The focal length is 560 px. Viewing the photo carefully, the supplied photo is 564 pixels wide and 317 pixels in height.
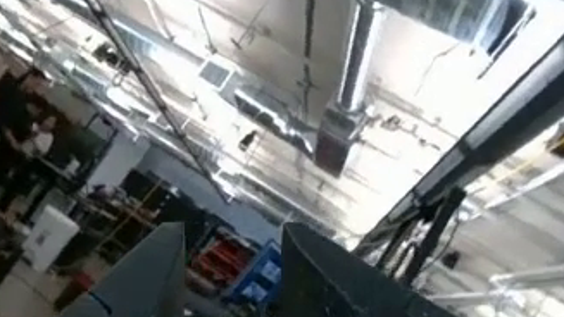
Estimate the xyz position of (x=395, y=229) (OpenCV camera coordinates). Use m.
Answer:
(0.628, 0.407, 3.339)

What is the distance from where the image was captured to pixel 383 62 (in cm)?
412.8

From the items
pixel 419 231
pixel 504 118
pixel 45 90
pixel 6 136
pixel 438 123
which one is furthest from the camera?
pixel 45 90

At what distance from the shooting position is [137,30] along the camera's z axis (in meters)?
5.51

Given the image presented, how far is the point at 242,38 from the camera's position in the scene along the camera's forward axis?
4860mm

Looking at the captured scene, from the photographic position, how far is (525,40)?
98.23 inches

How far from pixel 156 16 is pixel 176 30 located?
24.2cm

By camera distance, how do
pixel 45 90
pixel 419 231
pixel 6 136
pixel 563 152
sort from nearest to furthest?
pixel 419 231
pixel 563 152
pixel 6 136
pixel 45 90

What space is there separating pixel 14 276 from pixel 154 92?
7.398 feet

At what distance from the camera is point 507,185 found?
437.0cm

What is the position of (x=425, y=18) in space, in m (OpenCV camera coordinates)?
(0.620, -0.626, 2.607)

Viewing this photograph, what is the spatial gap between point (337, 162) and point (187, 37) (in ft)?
6.22

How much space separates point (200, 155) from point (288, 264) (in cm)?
558.4

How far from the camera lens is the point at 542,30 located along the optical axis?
2.40 metres

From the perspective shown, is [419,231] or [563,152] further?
[563,152]

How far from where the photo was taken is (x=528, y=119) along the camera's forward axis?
2.27 m

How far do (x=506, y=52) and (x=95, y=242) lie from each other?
389.3 cm

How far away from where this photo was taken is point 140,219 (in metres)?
5.27

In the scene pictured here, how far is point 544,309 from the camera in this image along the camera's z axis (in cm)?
546.5

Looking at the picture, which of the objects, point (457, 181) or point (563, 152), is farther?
point (563, 152)

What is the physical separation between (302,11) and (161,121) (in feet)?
7.12

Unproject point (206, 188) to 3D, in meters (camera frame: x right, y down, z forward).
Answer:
(-0.774, 0.302, 5.569)

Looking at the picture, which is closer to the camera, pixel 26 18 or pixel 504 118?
pixel 504 118
